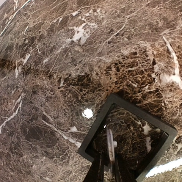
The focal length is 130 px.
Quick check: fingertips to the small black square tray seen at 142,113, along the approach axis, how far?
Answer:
Around 2.4 centimeters.
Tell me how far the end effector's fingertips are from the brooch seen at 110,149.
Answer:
Around 1.3 centimeters.
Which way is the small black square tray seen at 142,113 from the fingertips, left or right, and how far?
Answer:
Right: 3.0 centimeters.
